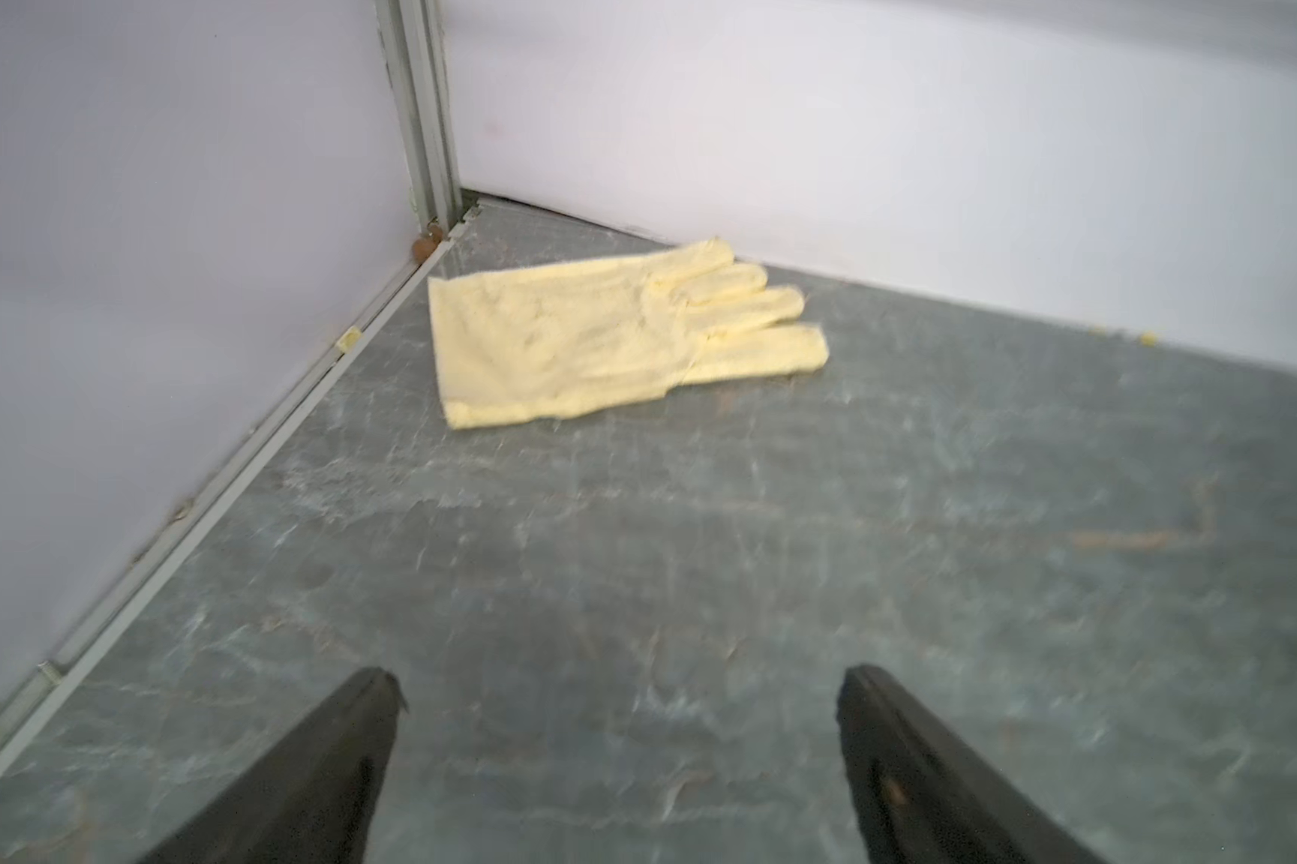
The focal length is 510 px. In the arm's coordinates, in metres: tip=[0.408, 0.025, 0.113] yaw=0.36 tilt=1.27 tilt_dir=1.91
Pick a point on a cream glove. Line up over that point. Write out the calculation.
Cream glove: at (559, 340)
Going straight down, the gripper lands at: (583, 816)
Error right in the picture ≈ -0.023 m
Error up in the picture ≈ 0.221 m
Picture right, in the arm's axes = (cos(yaw), sin(yaw)) = (cos(0.36), sin(0.36)) = (0.936, 0.352)
Picture up, in the arm's axes = (-sin(yaw), cos(yaw)) = (-0.352, 0.936)
Move = error right · picture right + error up · picture up = -0.023 · (0.936, 0.352) + 0.221 · (-0.352, 0.936) = (-0.099, 0.199) m
Goal = tip + move = (0.408, 0.025) + (-0.099, 0.199) = (0.309, 0.224) m
Length of the move = √((-0.099)² + 0.199²) = 0.222 m
Already lined up (within 0.02 m)? 0.222 ≥ 0.02, so no
